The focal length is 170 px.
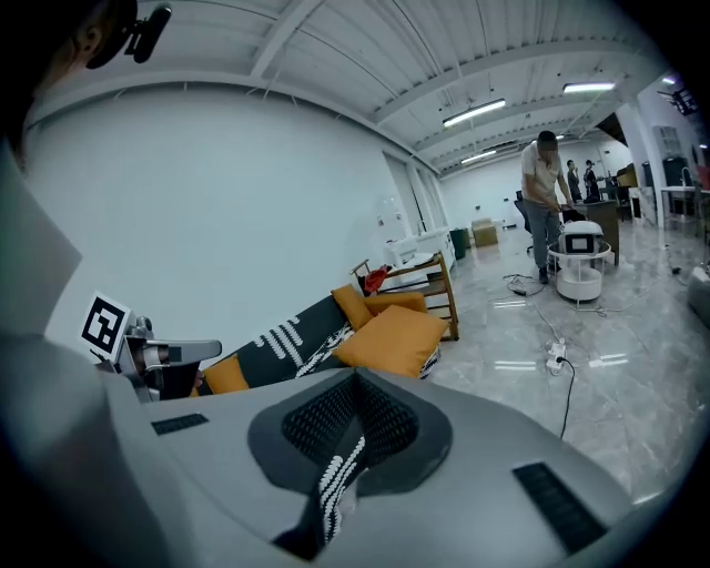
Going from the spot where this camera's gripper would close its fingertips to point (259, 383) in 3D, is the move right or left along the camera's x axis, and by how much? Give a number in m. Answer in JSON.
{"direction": "left", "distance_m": 0.512}

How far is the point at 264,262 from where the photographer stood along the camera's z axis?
991mm

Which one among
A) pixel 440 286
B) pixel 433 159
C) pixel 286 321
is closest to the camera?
pixel 286 321

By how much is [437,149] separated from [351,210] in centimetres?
374.5

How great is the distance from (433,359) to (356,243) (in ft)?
3.91

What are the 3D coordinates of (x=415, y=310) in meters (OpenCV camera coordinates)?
(0.365, 0.145, 0.994)

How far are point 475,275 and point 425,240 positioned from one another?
915 millimetres

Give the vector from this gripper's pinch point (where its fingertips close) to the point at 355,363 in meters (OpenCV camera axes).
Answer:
(0.006, 0.272, 0.569)

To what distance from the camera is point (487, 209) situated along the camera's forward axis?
13.121ft

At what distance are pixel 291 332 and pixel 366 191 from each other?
1734 mm

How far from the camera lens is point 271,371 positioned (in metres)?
0.82

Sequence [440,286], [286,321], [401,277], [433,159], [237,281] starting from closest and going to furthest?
[237,281] → [286,321] → [440,286] → [401,277] → [433,159]

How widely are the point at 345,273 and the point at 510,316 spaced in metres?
1.48

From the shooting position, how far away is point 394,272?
3.910 ft

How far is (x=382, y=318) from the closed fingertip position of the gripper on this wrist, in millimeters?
840

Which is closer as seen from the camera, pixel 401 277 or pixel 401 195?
pixel 401 277

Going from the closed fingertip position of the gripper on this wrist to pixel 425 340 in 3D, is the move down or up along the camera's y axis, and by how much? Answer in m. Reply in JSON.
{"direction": "down", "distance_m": 0.196}

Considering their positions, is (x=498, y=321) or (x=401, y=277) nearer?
(x=498, y=321)

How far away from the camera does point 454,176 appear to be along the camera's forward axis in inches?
165.19

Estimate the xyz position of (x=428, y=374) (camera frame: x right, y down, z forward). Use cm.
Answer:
(48.7, 58.8, 100.2)

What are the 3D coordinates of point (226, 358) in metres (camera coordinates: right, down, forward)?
(-0.663, 0.373, 0.705)

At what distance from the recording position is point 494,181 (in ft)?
12.03

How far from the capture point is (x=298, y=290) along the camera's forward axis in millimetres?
1133

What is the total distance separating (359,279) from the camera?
136.2cm

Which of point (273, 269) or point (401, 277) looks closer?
point (273, 269)

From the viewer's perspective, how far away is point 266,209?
102.7 cm

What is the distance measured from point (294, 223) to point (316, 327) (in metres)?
0.77
